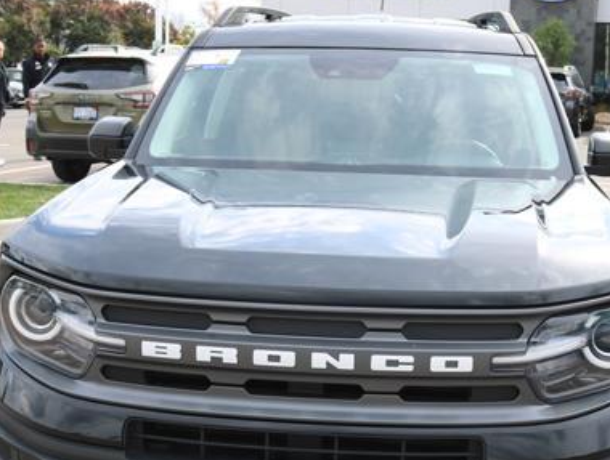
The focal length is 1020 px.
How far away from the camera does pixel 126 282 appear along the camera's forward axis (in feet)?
8.69

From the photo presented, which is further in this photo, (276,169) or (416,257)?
(276,169)

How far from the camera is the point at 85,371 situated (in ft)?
8.76

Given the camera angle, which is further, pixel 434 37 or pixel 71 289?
pixel 434 37

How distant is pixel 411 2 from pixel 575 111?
67.5ft

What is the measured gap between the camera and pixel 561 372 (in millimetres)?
2579

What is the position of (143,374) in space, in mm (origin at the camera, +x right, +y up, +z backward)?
(-418, -374, -2638)

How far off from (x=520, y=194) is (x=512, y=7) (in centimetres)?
3789

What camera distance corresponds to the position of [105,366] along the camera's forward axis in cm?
266

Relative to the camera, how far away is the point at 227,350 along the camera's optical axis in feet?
8.35

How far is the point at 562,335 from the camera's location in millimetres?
2600

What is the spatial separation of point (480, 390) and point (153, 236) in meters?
0.99

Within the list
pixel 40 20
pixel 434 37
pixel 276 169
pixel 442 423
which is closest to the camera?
pixel 442 423

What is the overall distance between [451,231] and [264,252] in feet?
1.89

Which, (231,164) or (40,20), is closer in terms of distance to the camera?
(231,164)

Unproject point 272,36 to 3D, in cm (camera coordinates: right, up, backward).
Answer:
(-14, 84, -451)

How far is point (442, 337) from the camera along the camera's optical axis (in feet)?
8.34

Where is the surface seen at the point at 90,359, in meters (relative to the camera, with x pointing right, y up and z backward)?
(-0.56, -0.34, -2.67)

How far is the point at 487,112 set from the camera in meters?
4.06

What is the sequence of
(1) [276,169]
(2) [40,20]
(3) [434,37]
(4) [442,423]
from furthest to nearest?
(2) [40,20]
(3) [434,37]
(1) [276,169]
(4) [442,423]

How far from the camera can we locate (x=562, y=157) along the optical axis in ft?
12.6

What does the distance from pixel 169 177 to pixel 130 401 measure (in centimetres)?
120

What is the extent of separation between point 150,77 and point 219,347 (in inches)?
438
